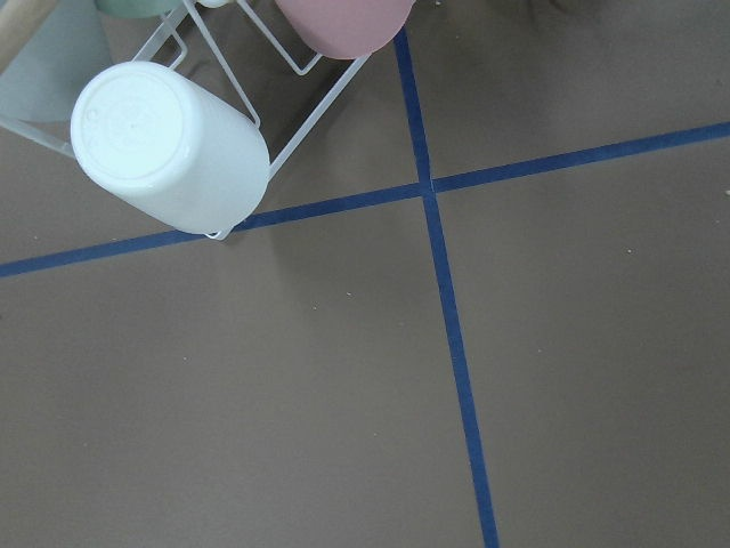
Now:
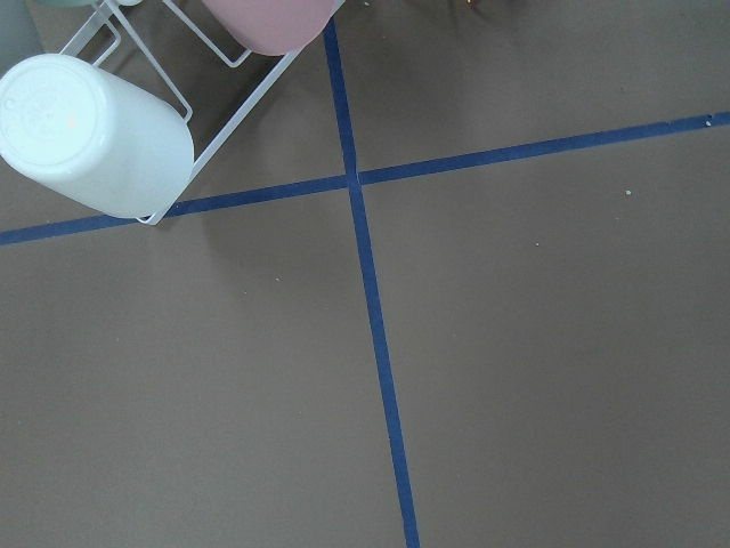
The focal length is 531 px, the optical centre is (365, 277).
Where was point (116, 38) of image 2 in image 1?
[183, 49]
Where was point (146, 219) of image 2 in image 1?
[214, 235]
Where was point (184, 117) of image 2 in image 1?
[256, 127]
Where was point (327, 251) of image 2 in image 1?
[401, 263]
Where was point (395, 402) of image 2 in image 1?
[476, 423]
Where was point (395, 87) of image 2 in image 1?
[469, 88]
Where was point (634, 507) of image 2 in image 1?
out of view
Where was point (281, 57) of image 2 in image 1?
[351, 61]
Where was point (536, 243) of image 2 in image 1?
[628, 250]
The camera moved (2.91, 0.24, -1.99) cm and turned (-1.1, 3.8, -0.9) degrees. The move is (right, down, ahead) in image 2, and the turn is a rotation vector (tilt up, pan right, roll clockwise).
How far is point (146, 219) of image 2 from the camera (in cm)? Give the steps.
Same point in image 1: (214, 235)
Lens distortion: small
With the camera's turn undone = (214, 235) rotated by (1.1, -3.8, 0.9) degrees = (176, 221)
Parallax in x = 176 - 146 = 30 px
Pixels from centre = 176 - 365 = -189 px
Depth = (focal length × move right - pixels from centre × move ahead) / parallax = (531 × 2.91 - (-189) × (-1.99)) / 30 = (1545.21 - 376.11) / 30 = 1169.1 / 30 = 39.0 cm
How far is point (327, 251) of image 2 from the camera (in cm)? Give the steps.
Same point in image 1: (401, 263)
Lens distortion: small
With the camera's turn undone = (401, 263) rotated by (1.1, -3.8, 0.9) degrees = (366, 253)
Parallax in x = 366 - 327 = 39 px
Pixels from centre = 366 - 365 = 1 px
Depth = (focal length × move right - pixels from centre × move ahead) / parallax = (531 × 2.91 - 1 × (-1.99)) / 39 = (1545.21 - (-1.99)) / 39 = 1547.2 / 39 = 39.7 cm
